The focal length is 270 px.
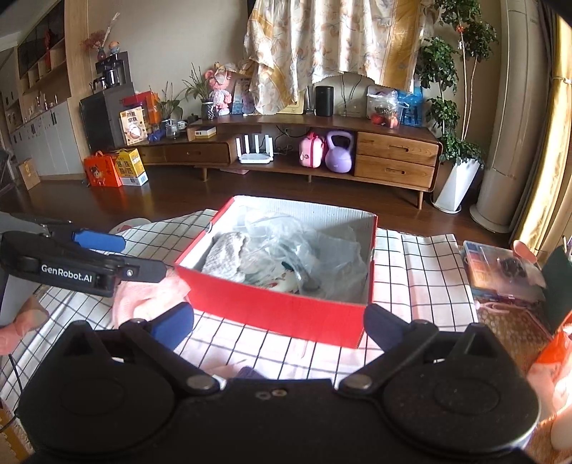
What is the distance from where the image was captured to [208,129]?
173.3 centimetres

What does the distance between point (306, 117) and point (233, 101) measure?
607mm

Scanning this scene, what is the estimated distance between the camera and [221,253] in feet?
1.350

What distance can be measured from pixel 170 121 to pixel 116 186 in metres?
0.772

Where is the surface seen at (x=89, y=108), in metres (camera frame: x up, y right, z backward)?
(1.261, -1.787, -1.774)

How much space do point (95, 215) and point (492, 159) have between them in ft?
9.314

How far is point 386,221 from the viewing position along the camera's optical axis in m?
1.487

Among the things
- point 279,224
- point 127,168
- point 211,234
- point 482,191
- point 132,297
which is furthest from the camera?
point 127,168

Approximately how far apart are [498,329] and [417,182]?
4.291 ft

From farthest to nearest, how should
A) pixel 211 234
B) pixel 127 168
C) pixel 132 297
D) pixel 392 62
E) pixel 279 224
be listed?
pixel 127 168 > pixel 392 62 > pixel 279 224 > pixel 211 234 > pixel 132 297

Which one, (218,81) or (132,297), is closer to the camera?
(132,297)

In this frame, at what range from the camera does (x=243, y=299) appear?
351 mm

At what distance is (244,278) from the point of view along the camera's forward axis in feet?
1.421

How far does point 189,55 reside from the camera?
1642 millimetres

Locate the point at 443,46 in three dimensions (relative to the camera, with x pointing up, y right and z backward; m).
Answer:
(1.107, 0.913, -0.968)

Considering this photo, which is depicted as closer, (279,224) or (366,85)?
(279,224)

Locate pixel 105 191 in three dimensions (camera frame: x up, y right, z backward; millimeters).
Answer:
(473, -1596, -2023)

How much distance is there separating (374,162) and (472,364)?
159.5cm

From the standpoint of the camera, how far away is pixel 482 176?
1420 mm

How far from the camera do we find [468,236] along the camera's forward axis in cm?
134.2

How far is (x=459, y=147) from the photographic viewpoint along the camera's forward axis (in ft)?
4.051

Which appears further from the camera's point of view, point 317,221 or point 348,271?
point 317,221

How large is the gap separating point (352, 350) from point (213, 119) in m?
1.812
